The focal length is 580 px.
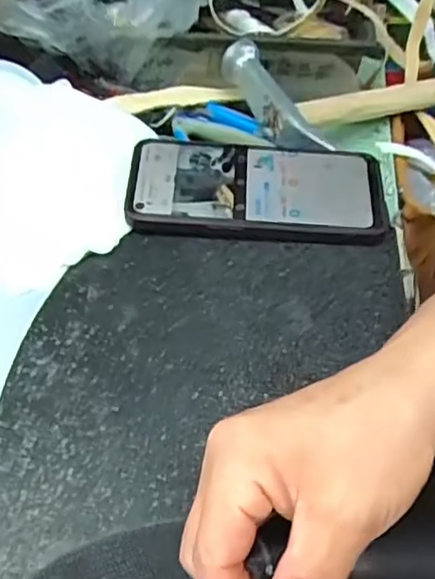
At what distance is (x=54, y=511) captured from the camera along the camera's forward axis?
0.827 ft

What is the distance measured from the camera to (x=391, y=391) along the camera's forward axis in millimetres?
189

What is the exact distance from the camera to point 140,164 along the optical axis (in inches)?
16.07

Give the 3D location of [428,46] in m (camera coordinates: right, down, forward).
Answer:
(0.186, -0.204, 0.582)

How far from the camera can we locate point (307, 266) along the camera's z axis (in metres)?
0.372

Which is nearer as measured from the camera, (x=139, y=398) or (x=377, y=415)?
(x=377, y=415)

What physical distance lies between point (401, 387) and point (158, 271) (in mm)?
202

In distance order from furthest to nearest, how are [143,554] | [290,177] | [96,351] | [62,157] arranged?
[62,157] > [290,177] > [96,351] > [143,554]

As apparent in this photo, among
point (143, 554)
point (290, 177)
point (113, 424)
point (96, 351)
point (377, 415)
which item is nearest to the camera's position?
point (377, 415)

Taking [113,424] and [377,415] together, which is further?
[113,424]

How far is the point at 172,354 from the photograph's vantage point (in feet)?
1.048

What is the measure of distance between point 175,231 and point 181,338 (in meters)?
0.083

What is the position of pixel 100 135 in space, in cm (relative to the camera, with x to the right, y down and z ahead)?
(-8.5, -10.4, 45.2)

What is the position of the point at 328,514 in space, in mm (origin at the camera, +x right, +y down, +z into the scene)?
(35, 69, 168)

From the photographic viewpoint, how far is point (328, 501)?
0.555ft

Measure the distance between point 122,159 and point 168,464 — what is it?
260 mm

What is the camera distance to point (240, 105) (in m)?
0.480

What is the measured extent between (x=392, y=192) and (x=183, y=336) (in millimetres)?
228

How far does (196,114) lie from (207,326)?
0.671 ft

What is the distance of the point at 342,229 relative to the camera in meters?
0.381

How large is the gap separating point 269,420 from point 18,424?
0.159 metres

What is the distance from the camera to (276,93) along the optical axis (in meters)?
0.448
